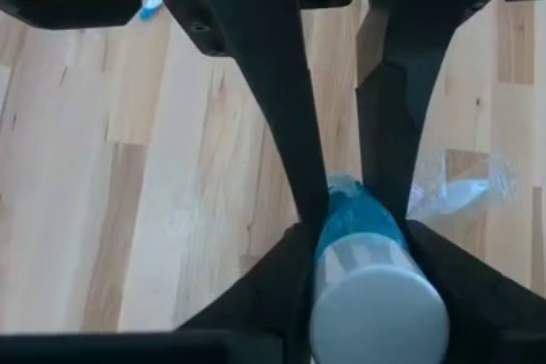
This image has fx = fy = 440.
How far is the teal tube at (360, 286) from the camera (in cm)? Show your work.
True span ≈ 1.9 cm
Edges: (315, 286), (434, 286)
Span in the image = 434 − 315 = 119 px
Distance = focal length × true span ÷ span in the image = 440 × 1.9 ÷ 119 = 7.0 cm
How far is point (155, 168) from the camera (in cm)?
38.3
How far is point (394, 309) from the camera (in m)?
0.068
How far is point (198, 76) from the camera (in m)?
0.400
